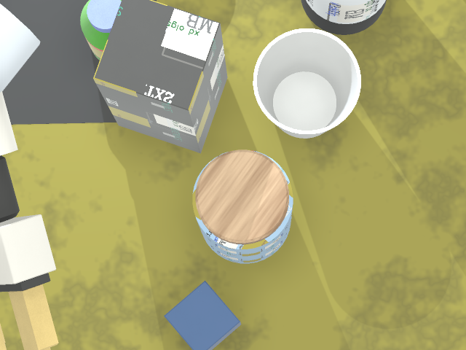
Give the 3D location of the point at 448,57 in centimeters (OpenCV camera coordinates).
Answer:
(18.7, -10.1, 138.3)

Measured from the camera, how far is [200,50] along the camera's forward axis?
1184 mm

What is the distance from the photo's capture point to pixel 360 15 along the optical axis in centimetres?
132.6

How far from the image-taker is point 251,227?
1.217 m

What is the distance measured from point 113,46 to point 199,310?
24.9 centimetres

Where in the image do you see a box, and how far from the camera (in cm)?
[163,72], 118.2 cm

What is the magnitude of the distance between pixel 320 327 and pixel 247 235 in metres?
0.171

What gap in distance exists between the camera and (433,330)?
1349 millimetres

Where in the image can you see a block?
(202, 319)

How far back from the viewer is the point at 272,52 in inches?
51.33

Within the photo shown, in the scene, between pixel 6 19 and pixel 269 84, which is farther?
pixel 269 84

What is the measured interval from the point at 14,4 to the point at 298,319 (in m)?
0.371

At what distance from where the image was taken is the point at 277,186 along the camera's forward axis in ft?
4.007

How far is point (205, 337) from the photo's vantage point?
51.49 inches

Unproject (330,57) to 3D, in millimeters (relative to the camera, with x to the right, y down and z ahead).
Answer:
(82, -97, 1328)

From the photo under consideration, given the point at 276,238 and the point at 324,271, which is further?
the point at 324,271

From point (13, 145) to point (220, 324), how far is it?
1.099ft

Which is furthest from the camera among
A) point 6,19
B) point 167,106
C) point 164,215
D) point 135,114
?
point 164,215

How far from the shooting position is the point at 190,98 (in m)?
1.179
